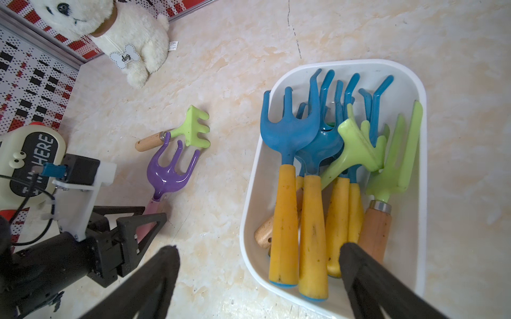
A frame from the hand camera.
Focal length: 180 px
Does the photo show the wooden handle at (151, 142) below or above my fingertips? above
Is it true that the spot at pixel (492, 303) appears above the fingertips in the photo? no
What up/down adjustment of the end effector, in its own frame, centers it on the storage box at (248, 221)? down: 6.9 cm
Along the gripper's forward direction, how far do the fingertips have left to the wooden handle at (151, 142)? 26.9 cm
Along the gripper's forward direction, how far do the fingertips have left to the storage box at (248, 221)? 9.4 cm
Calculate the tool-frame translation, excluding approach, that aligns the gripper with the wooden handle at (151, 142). left: 21.6 cm, then down: 4.7 cm
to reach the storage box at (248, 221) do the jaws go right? no
